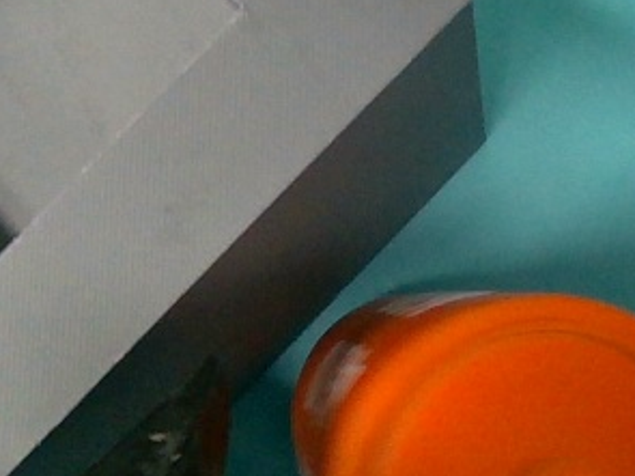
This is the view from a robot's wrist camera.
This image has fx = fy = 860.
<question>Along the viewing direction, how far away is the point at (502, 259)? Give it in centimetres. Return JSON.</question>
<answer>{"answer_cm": 17.1}</answer>
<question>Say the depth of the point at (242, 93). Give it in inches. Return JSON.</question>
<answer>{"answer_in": 4.1}</answer>
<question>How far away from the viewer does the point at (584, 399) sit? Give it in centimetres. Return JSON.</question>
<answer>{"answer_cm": 7.9}</answer>
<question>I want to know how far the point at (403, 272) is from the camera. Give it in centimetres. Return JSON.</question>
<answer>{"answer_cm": 17.4}</answer>
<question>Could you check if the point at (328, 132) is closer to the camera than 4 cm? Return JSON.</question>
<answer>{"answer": false}</answer>
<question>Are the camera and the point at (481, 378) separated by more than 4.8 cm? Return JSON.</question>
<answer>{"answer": true}</answer>
